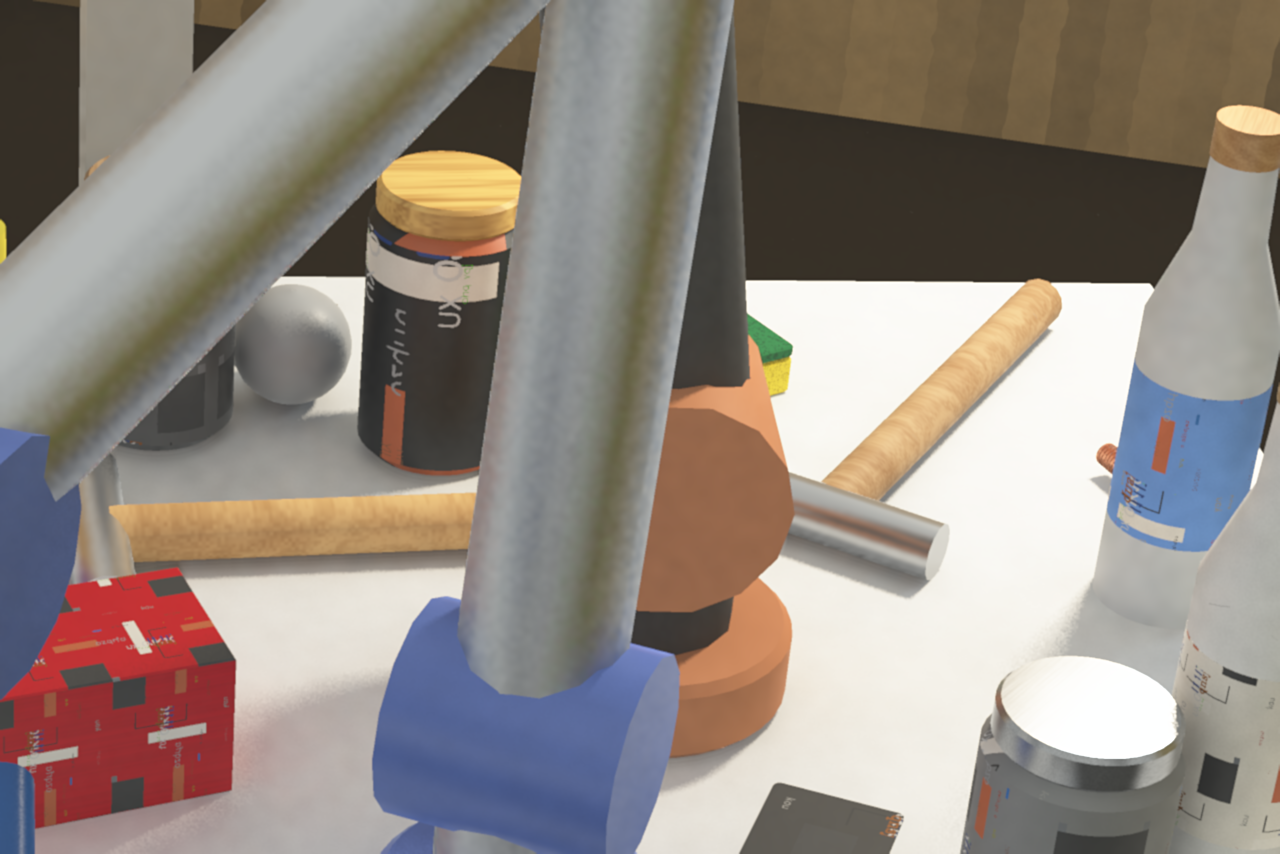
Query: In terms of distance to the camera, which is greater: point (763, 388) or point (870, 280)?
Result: point (870, 280)
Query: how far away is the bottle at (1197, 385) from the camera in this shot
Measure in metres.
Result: ~1.34 m
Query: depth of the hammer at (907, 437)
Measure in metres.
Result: ~1.48 m
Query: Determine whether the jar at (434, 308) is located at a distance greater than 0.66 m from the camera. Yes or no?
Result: yes
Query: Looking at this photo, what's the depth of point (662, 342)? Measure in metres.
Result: ~1.05 m
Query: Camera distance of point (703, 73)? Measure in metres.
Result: ~1.02 m
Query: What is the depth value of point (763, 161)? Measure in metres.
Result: ~3.62 m
